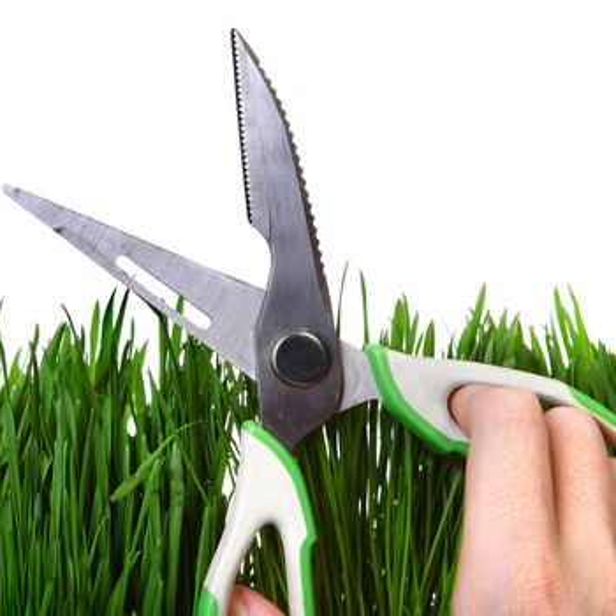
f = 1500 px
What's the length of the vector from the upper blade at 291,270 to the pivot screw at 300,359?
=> About 2.1 centimetres, straight-line.
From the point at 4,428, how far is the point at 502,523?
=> It comes to 11.8 centimetres.
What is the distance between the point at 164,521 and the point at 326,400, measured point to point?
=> Looks like 4.7 centimetres.
